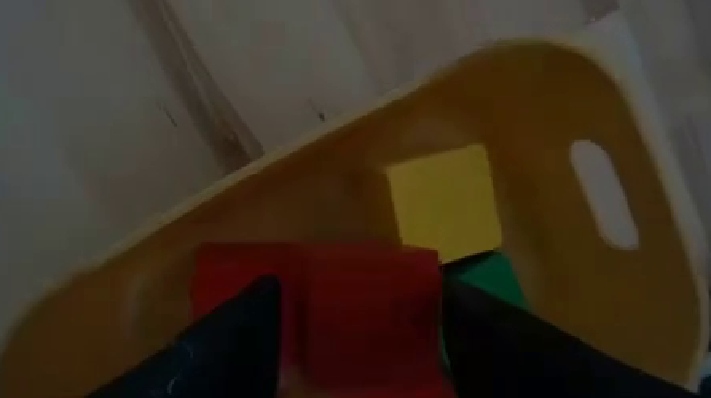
[INFO] the yellow bin at 553,126 distance from fingertips: 6.8 centimetres
[INFO] forward end effector travel left to the yellow block at 445,198: 3.6 centimetres
[INFO] the yellow block at 445,198 L/R of the jaws: Right
[INFO] distance from fingertips to the red block at 353,341: 1.3 centimetres
